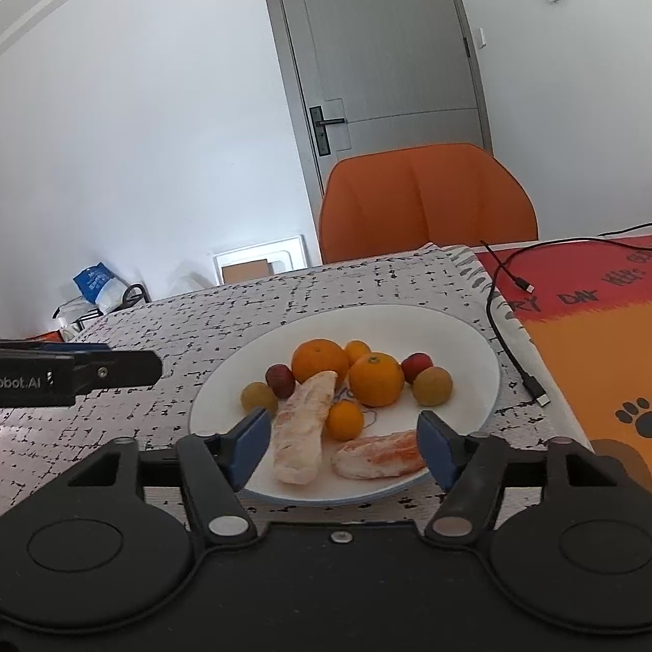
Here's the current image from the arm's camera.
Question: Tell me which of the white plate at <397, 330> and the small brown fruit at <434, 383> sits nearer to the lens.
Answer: the small brown fruit

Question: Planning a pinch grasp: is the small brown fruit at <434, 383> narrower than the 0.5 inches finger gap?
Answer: nope

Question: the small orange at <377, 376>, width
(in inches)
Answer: 1.5 inches

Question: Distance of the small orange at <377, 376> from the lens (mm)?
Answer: 248 millimeters

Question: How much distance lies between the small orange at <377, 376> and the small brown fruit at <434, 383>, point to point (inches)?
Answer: 1.5 inches

